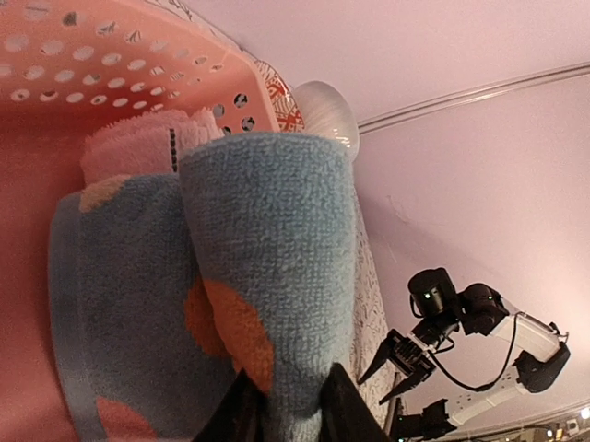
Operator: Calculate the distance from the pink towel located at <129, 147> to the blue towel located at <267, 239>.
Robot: 8.7 cm.
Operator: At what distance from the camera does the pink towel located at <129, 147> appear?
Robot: 12.1 cm.
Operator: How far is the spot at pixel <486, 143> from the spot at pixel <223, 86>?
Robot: 80.6 cm.
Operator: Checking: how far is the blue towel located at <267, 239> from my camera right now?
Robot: 7.4 cm.
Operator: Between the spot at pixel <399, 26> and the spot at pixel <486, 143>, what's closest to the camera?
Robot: The spot at pixel <399, 26>.
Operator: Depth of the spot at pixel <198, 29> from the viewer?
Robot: 11.7 cm.
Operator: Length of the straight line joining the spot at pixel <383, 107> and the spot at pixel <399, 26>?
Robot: 37.5 cm.
